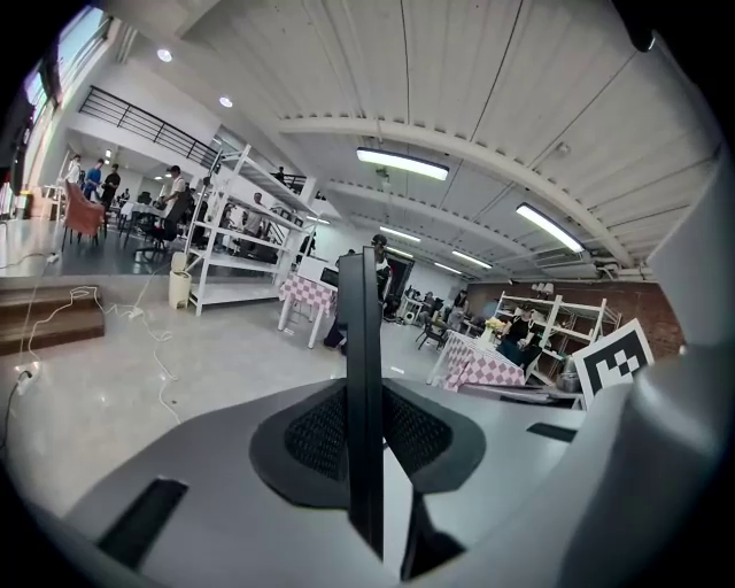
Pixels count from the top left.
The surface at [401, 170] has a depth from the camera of 2520 mm.
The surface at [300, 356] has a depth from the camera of 1760 mm.
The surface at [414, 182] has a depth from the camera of 2725 mm.
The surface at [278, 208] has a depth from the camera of 2485 mm.
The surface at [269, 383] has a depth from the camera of 1216 mm.
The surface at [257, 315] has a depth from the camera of 2255 mm.
